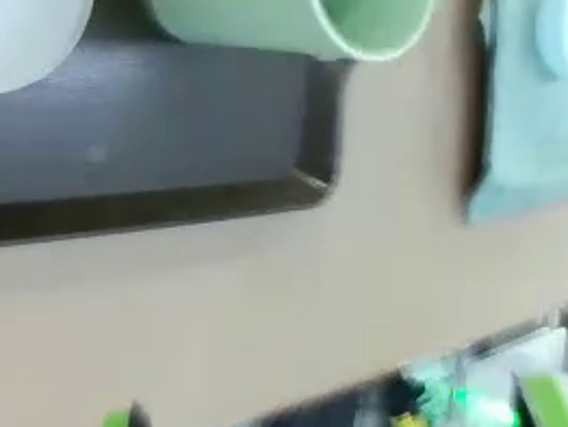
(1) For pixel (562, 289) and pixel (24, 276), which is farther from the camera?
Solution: pixel (562, 289)
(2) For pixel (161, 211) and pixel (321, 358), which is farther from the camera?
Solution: pixel (321, 358)
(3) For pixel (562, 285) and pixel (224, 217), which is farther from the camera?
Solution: pixel (562, 285)
